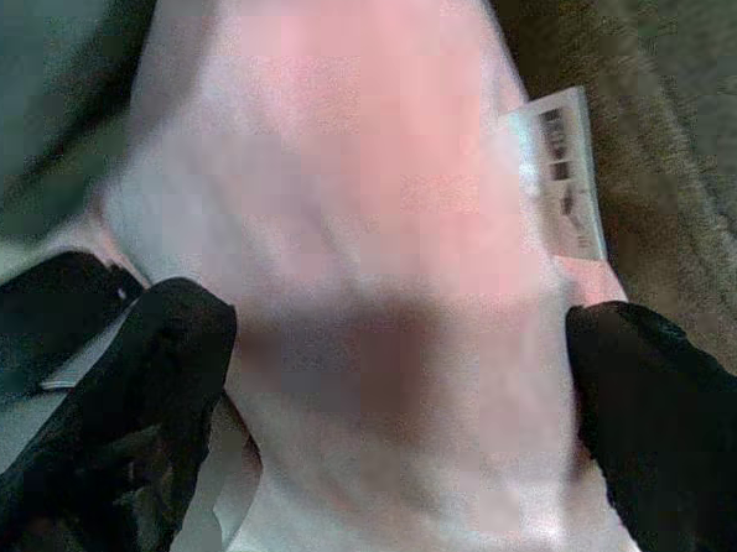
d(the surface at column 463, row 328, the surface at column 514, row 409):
1.7 centimeters
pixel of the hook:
no hook visible
